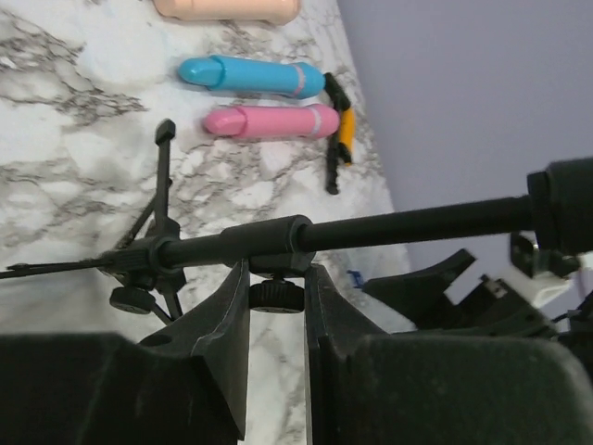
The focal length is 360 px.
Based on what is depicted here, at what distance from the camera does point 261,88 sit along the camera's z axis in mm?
393

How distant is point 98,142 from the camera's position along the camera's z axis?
0.815 ft

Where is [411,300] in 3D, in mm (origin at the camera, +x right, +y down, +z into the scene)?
(122, 79, 390)

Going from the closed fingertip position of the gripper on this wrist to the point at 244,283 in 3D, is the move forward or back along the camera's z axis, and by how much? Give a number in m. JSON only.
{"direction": "back", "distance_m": 0.030}

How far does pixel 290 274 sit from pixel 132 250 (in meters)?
0.092

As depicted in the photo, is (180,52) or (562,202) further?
(180,52)

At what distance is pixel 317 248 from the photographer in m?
0.137

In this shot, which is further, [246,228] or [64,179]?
[64,179]

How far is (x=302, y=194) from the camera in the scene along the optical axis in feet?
1.530

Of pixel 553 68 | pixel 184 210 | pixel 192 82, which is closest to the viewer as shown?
pixel 184 210

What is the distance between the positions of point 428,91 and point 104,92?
637mm

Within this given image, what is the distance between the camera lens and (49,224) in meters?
0.213

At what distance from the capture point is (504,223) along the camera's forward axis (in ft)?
0.353

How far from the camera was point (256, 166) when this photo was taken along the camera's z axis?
395 mm

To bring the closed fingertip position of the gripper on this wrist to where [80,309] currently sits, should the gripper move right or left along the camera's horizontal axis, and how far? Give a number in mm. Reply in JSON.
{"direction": "left", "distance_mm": 126}

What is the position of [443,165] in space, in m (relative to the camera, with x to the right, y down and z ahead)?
(0.294, -0.125, 0.738)

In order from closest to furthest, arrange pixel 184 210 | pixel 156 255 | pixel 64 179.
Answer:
pixel 156 255 → pixel 64 179 → pixel 184 210

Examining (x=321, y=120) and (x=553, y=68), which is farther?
(x=553, y=68)

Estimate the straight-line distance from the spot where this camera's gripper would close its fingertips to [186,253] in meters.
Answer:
0.050

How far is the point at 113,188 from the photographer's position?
9.87 inches

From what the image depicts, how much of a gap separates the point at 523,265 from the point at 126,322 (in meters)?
0.342

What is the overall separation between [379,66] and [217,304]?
775mm

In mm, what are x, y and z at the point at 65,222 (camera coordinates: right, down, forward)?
(-143, -3, 220)

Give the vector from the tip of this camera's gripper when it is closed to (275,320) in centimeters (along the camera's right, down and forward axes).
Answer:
(-1.7, 7.6, 22.1)

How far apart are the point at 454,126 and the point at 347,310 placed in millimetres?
721

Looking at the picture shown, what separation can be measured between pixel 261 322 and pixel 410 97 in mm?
591

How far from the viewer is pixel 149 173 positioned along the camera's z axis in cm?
27.9
